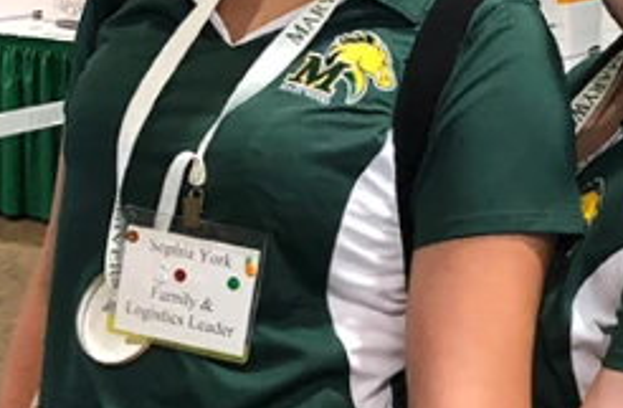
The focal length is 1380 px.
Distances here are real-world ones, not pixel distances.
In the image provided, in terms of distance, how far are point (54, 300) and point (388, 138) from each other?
33 centimetres

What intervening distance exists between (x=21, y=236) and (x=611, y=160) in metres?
4.04

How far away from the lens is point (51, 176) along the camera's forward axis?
15.7 ft

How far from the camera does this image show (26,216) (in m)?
5.05

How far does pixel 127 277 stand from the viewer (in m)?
1.02

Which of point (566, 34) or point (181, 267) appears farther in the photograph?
point (566, 34)

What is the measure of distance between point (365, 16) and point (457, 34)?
82 mm

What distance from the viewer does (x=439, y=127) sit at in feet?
2.97

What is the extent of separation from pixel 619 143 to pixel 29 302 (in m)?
0.54

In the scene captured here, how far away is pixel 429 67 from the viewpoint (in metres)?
0.92

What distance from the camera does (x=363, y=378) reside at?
956 mm

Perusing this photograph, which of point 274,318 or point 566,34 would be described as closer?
point 274,318

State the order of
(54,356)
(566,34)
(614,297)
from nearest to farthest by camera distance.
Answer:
(614,297), (54,356), (566,34)

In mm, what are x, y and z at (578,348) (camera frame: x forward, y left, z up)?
(936, -182, -99)

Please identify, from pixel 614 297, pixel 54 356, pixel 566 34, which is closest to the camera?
pixel 614 297

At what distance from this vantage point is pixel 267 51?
99 centimetres

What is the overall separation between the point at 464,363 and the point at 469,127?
0.15 metres

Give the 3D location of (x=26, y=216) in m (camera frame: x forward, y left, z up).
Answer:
(5.05, 1.01, -0.04)

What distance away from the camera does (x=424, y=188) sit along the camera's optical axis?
91 cm

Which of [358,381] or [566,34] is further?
[566,34]

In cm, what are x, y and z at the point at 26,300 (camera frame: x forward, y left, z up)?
(124, 25, -8)

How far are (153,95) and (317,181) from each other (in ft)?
0.53

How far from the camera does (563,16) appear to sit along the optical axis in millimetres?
4063
